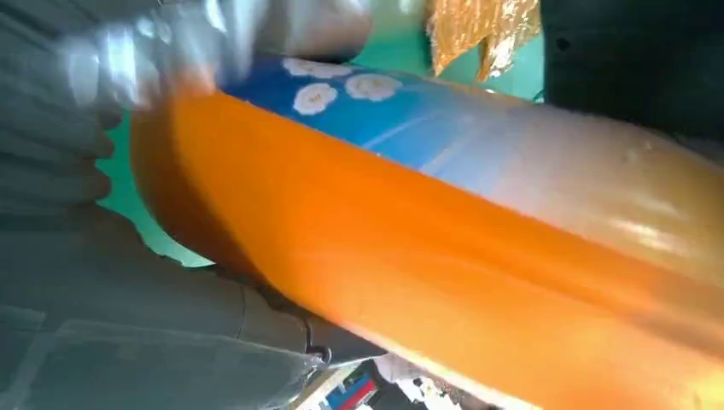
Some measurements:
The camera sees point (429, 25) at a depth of 0.436 meters.
